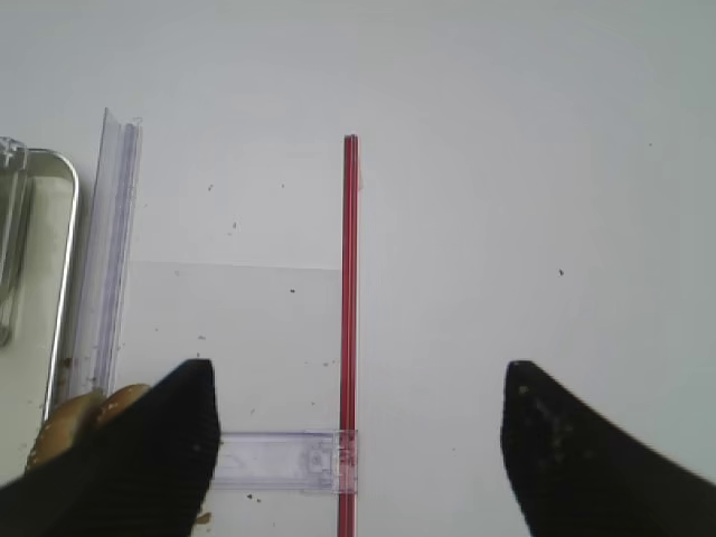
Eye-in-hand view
Vertical offset of the red strip w.r.t. gripper axis, tool frame. I need it in cm. Round it. Count up as positive.

-20

Tell me whether the jaws would still fall short of the red strip once pushed 40 cm along their axis.

no

